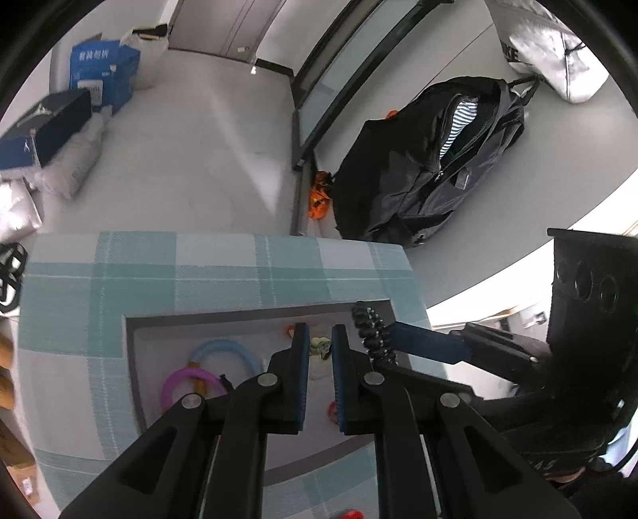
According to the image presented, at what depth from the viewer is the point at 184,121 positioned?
0.813m

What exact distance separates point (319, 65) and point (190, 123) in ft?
3.210

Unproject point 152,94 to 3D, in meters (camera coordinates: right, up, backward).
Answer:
(-0.843, 0.902, -0.777)

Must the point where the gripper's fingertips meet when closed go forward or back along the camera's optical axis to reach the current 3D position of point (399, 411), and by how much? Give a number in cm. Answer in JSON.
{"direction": "back", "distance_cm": 6.9}

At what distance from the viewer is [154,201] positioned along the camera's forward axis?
610 mm

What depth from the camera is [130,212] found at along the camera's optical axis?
0.551m

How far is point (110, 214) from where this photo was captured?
50.9 centimetres

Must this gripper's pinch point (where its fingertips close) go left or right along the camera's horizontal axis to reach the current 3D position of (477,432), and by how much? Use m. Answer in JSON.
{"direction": "right", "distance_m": 0.045}

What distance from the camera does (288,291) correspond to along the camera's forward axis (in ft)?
0.703

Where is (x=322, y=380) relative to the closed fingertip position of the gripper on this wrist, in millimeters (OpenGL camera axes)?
(3, -55, -61)

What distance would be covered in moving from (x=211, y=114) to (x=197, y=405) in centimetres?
126.9

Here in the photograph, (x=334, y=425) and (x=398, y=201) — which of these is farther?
(x=398, y=201)

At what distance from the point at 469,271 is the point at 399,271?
20.7 centimetres

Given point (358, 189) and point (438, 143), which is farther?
point (358, 189)

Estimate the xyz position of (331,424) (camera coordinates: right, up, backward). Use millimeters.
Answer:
(10, -125, -175)

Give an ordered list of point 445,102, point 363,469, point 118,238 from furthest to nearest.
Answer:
point 445,102
point 363,469
point 118,238

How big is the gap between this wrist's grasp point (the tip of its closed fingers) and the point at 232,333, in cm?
6.9

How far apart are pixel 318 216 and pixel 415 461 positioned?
0.832 m

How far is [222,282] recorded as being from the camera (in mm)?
186

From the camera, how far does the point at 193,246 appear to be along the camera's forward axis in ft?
0.603

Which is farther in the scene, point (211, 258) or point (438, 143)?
point (438, 143)

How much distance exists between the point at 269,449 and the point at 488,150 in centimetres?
48.3

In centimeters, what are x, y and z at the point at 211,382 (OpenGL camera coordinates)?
(-7.0, -7.1, -13.7)

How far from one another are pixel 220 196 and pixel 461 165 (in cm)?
70.8

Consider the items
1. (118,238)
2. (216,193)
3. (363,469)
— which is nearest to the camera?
(118,238)

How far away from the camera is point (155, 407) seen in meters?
0.114

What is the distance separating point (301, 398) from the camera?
0.072 metres
